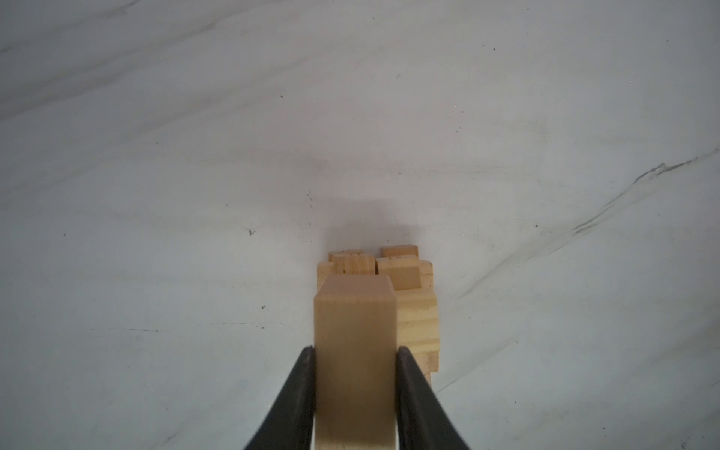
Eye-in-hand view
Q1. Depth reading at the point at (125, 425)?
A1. The distance between the camera and the point at (125, 425) comes out to 17.8 centimetres.

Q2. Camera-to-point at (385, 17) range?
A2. The camera depth at the point at (385, 17) is 19.7 centimetres.

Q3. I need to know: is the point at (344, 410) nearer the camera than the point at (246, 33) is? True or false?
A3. true

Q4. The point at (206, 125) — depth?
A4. In camera coordinates, the point at (206, 125) has a depth of 18.7 centimetres.

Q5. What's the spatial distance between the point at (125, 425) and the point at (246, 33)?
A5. The 3D distance between the point at (125, 425) and the point at (246, 33) comes to 27.9 centimetres.

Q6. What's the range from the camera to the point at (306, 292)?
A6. The camera depth at the point at (306, 292) is 18.7 centimetres.

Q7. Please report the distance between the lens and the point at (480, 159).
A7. Measured from the camera, the point at (480, 159) is 19.7 centimetres away.

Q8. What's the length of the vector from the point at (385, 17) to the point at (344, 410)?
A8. The real-world distance between the point at (385, 17) and the point at (344, 410) is approximately 23.7 centimetres.

